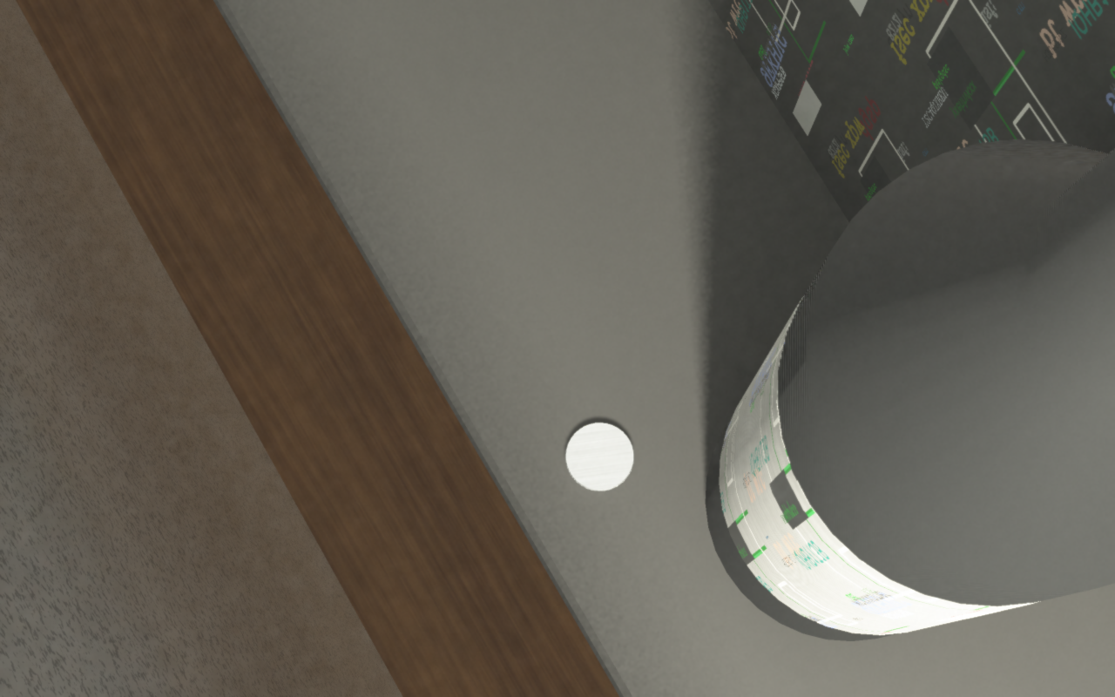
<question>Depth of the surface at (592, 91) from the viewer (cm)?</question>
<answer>Approx. 47.8 cm.</answer>
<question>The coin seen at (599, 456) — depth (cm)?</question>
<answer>Approx. 45.3 cm.</answer>
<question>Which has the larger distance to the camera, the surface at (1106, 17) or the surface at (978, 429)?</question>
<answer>The surface at (1106, 17).</answer>
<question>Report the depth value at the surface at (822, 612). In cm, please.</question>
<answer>Approx. 38.5 cm.</answer>
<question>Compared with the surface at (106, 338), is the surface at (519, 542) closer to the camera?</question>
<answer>No.</answer>
